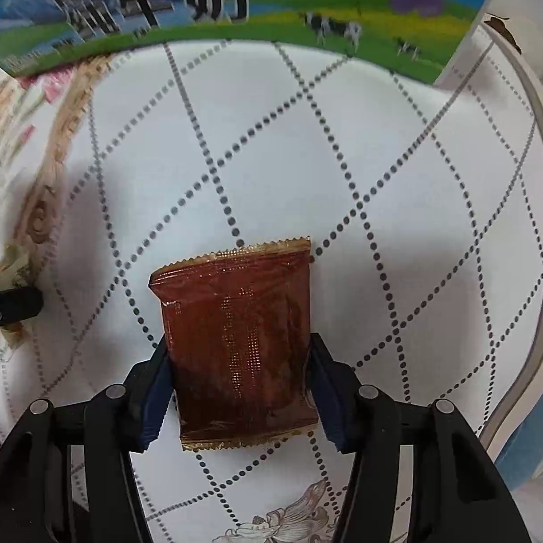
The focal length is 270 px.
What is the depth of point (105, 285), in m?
0.11
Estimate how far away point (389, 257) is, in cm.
9.3
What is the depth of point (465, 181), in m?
0.09
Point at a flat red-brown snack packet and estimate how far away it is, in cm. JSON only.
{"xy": [238, 339], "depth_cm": 9.6}
